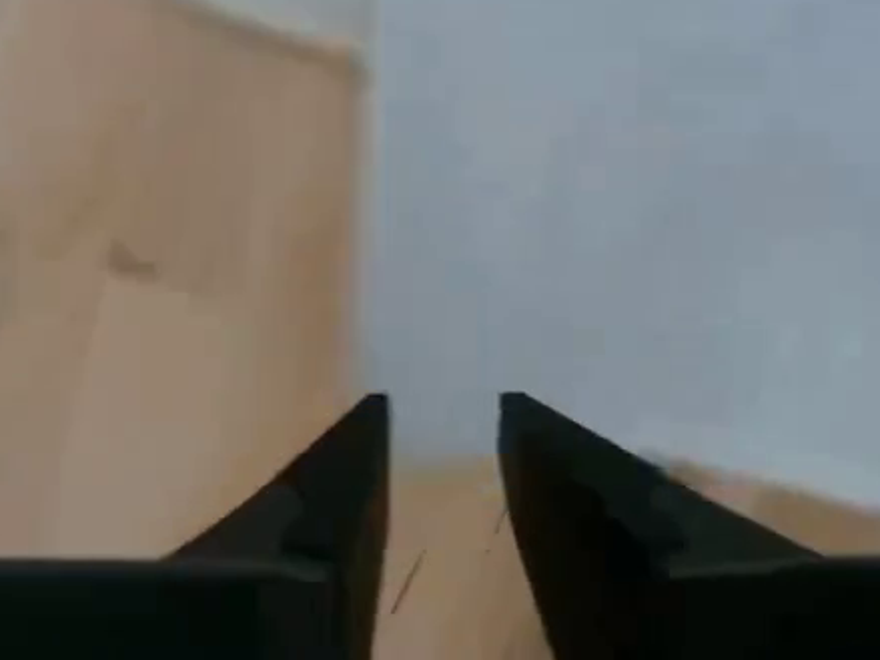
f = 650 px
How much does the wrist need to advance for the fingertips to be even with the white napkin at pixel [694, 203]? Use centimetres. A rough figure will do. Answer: 11 centimetres
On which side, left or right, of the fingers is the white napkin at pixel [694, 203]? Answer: Right
